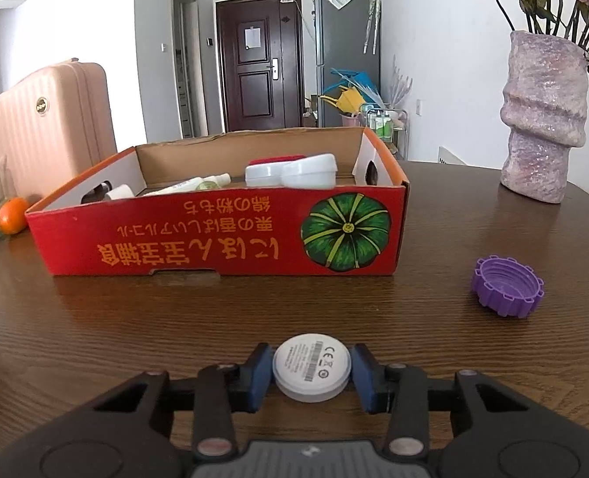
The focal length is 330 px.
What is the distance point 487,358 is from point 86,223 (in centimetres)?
29.5

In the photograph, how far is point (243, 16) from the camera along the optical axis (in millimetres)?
3711

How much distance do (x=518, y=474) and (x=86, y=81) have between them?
0.60 meters

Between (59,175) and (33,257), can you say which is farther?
(59,175)

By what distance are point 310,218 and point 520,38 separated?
1.302 ft

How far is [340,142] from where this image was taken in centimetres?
39.6

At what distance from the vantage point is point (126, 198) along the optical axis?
208mm

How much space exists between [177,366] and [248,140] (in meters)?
0.31

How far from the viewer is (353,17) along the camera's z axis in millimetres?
2302

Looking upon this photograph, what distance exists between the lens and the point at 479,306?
19.1 centimetres

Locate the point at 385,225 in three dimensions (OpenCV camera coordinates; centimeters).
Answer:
(5.8, -1.0, 20.6)

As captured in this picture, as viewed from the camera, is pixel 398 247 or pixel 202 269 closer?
pixel 398 247

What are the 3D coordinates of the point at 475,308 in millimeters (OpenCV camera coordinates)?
(120, 44, 190)

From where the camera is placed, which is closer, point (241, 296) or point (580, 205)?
point (241, 296)

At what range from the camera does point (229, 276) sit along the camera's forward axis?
239mm

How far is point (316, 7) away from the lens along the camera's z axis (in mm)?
2284

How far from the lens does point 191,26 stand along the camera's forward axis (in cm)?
323.0
